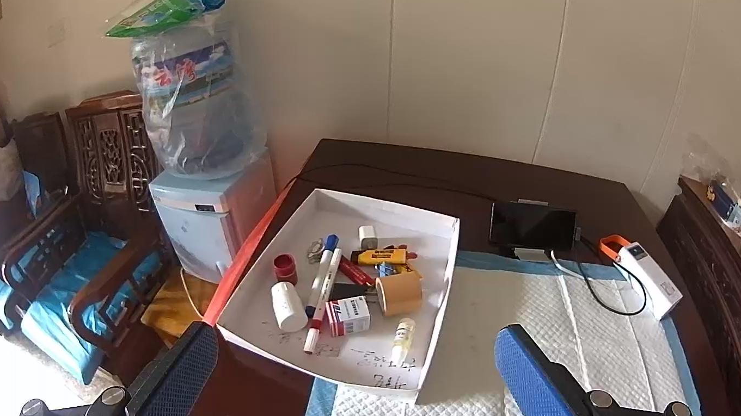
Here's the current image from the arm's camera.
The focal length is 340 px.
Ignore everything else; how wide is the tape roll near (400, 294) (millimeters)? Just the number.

54

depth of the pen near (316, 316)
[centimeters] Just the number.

40.2

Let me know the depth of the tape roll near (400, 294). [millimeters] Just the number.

395

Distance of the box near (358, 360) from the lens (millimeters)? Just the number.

372

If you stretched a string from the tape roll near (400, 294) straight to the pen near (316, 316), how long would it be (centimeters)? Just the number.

10.7

